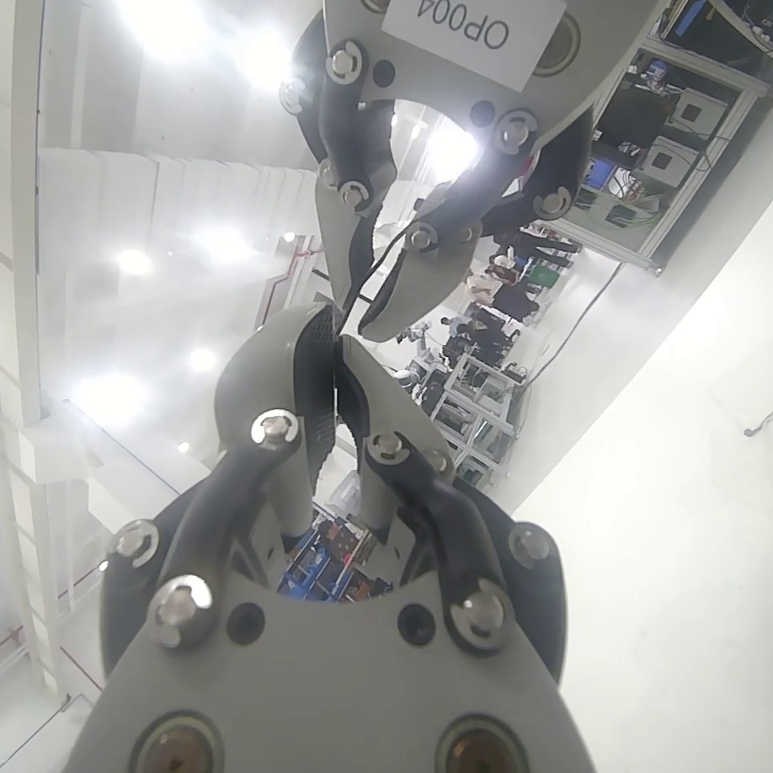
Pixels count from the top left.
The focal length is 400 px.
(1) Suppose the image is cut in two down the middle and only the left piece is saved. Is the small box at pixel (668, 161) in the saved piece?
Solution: no
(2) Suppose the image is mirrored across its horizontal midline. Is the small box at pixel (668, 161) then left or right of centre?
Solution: right
